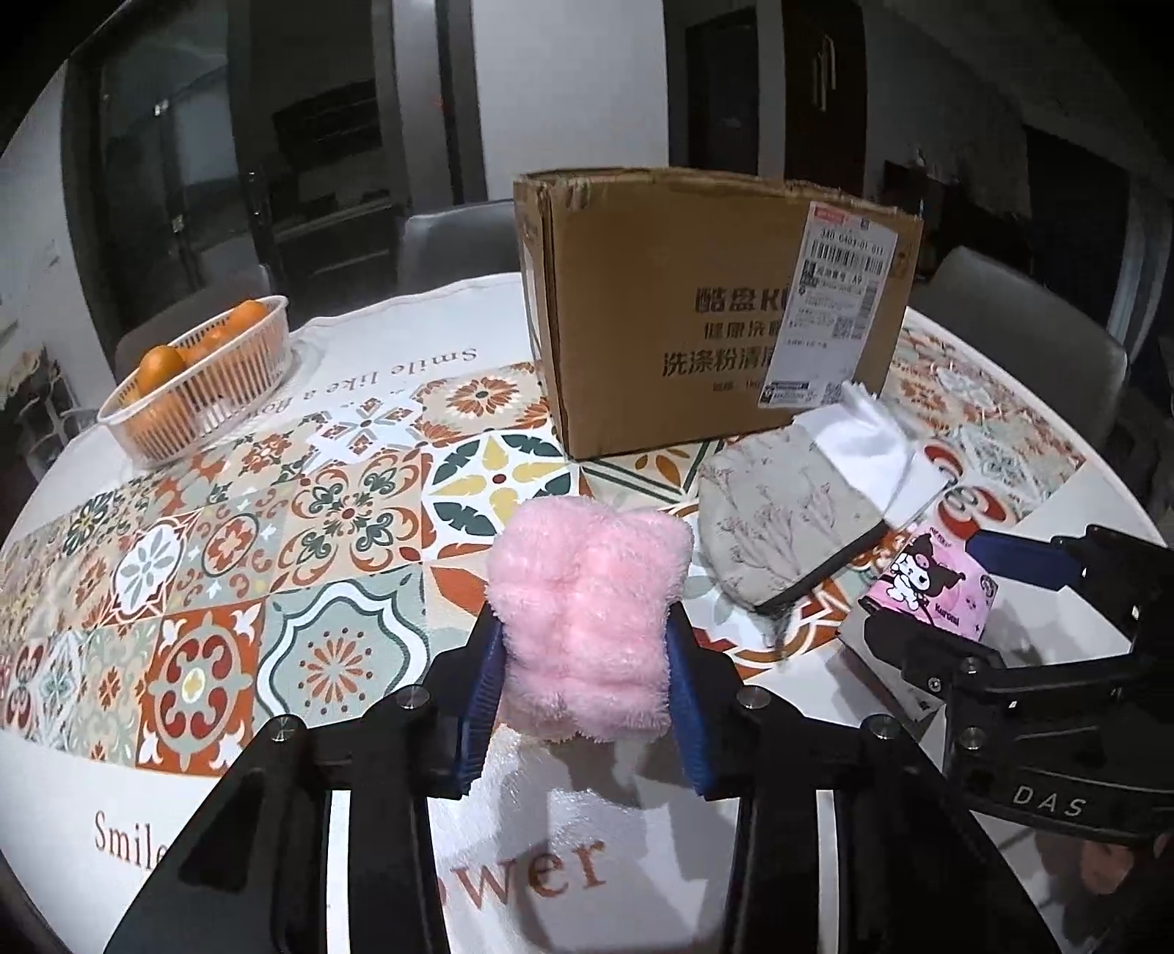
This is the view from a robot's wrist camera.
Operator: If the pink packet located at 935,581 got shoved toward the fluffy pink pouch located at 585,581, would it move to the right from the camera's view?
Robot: No.
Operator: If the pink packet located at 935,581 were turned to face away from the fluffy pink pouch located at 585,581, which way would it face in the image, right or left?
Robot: Right.
